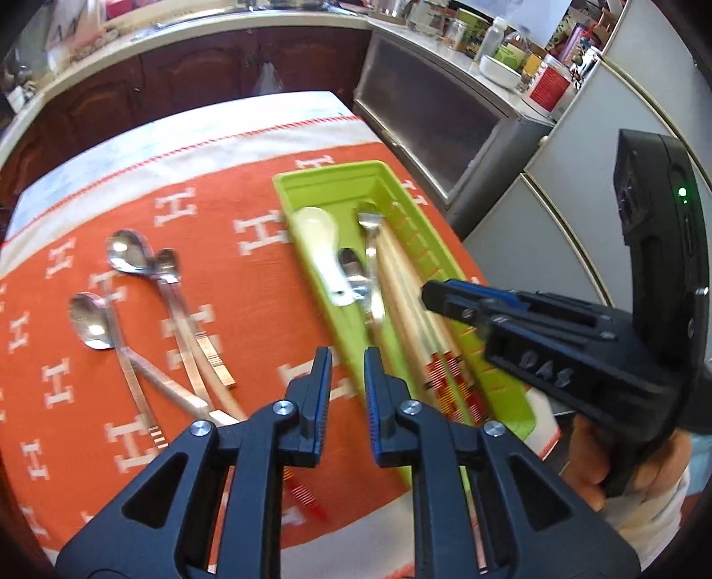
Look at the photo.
I'd like to know which is nearer the camera: the spot at pixel 568,194 or the worktop near 266,134. Answer: the worktop near 266,134
What's the range from the camera to the spot at pixel 566,157? Answer: around 14.4 inches
is the spot at pixel 298,482 nearer to camera compared to the spot at pixel 286,319
True or false? Answer: true
Is the camera closer to the spot at pixel 236,405 than to the spot at pixel 244,203? True or false? Answer: true
